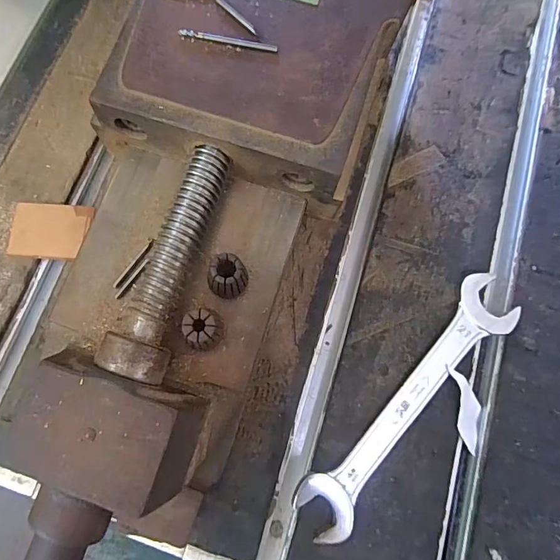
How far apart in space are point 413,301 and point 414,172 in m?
0.10

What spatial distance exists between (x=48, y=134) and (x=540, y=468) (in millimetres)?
397

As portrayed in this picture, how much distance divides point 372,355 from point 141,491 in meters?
0.17

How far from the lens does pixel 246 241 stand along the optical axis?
217 millimetres

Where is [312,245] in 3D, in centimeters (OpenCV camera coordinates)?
(2.1, -2.5, 28.7)

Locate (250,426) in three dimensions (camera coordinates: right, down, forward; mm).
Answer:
(-20, 91, 261)

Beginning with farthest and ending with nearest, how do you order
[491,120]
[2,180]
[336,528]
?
[491,120]
[2,180]
[336,528]

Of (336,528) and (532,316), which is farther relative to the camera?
(532,316)

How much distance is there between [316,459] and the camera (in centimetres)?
26.2

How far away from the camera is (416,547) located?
257 millimetres

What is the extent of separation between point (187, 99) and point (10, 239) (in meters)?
0.17

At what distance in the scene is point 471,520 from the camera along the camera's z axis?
266mm

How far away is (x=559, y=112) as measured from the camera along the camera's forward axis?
329 mm

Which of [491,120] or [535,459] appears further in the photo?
[491,120]

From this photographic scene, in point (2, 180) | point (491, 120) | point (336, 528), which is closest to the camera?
point (336, 528)

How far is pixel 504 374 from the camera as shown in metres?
0.28

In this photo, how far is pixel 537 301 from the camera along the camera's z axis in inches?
11.50

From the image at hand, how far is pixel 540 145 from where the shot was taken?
1.048 feet

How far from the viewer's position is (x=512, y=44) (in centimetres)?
33.5

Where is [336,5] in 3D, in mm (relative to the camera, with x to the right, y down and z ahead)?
(28, -141, 204)

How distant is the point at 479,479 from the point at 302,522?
0.364 feet

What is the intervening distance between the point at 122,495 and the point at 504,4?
438 millimetres
